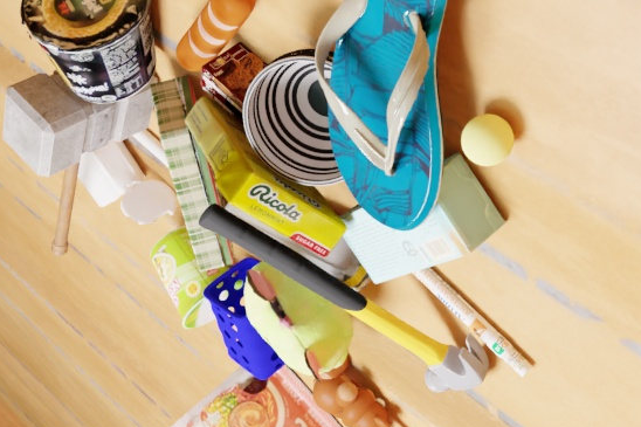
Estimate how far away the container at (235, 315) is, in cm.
132.6
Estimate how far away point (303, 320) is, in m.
1.093
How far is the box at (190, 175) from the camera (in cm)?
120.2
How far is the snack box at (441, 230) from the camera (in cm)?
96.1
